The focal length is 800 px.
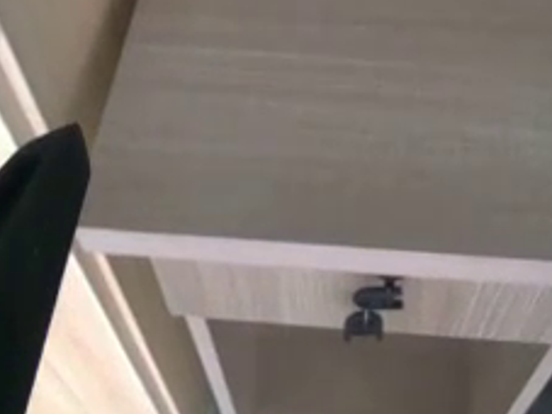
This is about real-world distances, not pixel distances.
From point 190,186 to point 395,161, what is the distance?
0.363ft

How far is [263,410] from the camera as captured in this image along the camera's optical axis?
955 mm

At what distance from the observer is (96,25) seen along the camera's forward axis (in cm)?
49.7

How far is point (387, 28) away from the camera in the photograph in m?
0.49

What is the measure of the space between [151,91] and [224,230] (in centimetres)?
10.4

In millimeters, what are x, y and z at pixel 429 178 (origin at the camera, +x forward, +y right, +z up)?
(433, 81, 15)

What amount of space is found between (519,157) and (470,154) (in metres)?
0.03

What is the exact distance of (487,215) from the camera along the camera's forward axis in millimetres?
419

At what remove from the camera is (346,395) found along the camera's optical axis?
0.96 m

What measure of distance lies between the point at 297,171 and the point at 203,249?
65 millimetres

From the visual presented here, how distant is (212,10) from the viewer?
1.650 ft

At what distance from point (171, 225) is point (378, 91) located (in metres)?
0.14

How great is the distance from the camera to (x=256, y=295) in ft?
1.65

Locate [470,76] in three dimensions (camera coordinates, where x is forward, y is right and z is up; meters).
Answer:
(0.470, 0.113, 0.076)

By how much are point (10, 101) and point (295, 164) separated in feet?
0.49

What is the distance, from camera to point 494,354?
80.7 cm

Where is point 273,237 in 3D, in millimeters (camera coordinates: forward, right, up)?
(415, -2, -16)

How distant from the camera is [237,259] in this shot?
1.412ft
